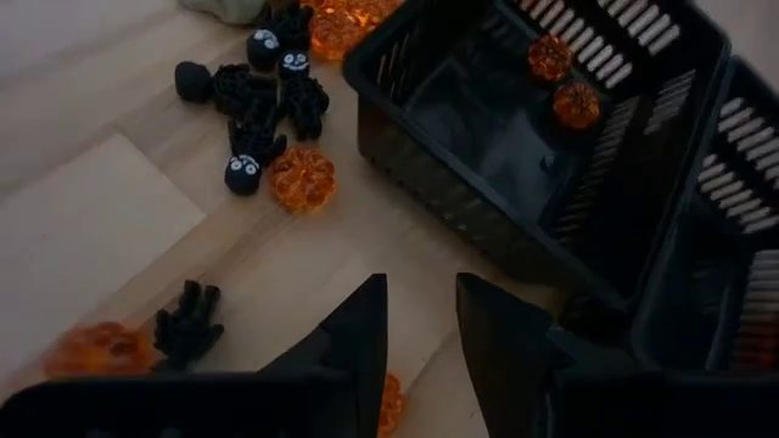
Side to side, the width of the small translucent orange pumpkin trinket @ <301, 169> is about 2.3cm.
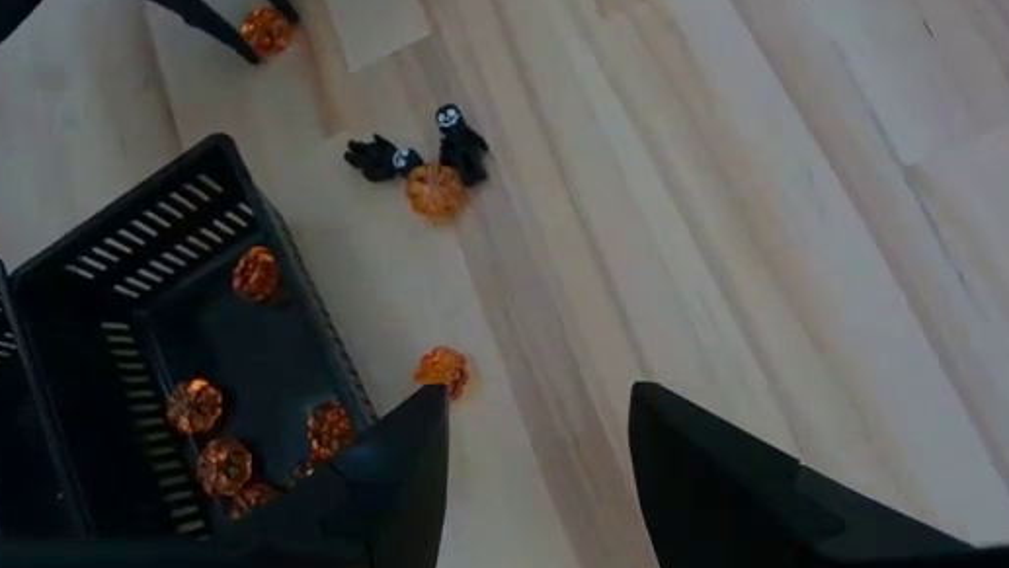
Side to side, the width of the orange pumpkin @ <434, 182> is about 2.5cm.
